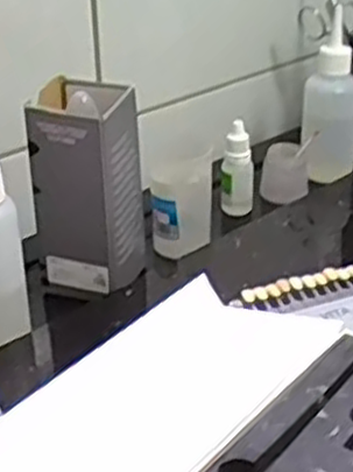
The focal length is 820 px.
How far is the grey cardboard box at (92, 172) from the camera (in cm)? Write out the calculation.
Edges: (78, 79), (92, 293)
Real size: about 13.9 cm
Size in pixels = sqrt((92 - 78)^2 + (293 - 79)^2) = 214 px
Distance = focal length * real size / size in pixels = 820 * 13.9 / 214 = 53.3 cm
